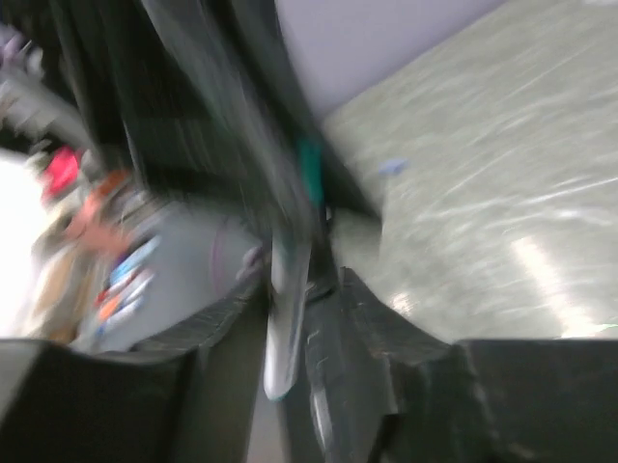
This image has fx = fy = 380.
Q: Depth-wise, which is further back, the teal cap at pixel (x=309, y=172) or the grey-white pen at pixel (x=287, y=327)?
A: The grey-white pen
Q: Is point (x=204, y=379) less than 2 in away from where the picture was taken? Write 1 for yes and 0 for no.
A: 0
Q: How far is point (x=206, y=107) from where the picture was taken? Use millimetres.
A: 110 mm
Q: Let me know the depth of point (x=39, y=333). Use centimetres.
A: 179.5 cm
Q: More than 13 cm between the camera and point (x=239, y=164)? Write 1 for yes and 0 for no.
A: 0
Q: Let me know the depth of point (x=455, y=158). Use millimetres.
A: 510 mm
